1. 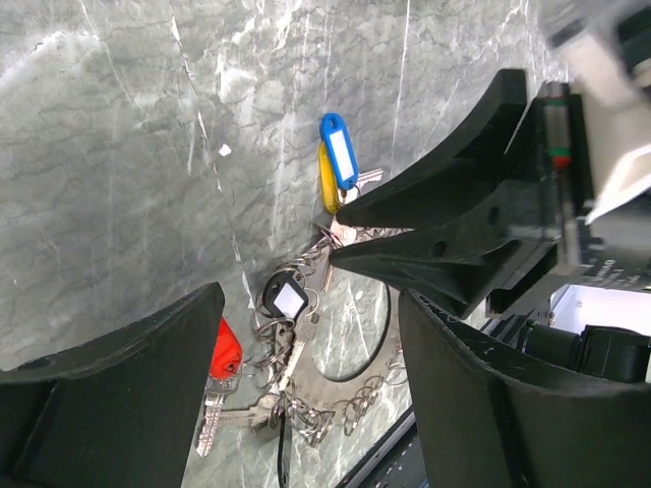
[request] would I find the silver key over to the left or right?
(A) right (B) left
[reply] (B) left
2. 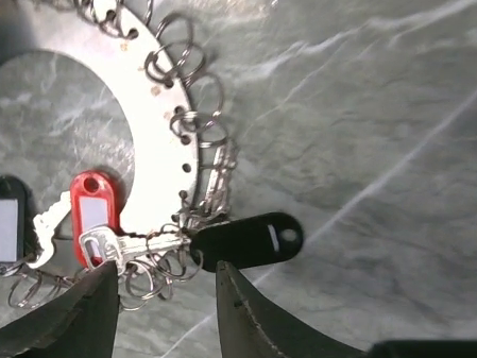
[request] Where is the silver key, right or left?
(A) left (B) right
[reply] (A) left
